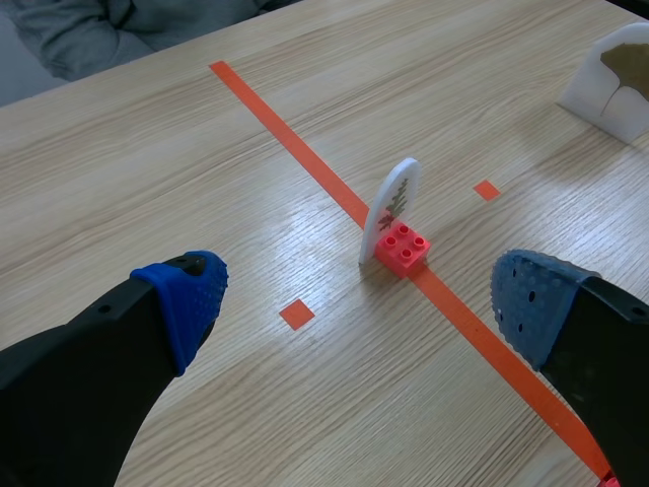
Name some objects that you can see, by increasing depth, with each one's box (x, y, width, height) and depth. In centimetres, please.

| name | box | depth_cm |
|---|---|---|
| white oval plastic piece | [359, 158, 62, 106] | 28.7 |
| red toy brick | [374, 223, 57, 55] | 31.1 |
| white oval plastic piece | [558, 22, 91, 121] | 41.2 |

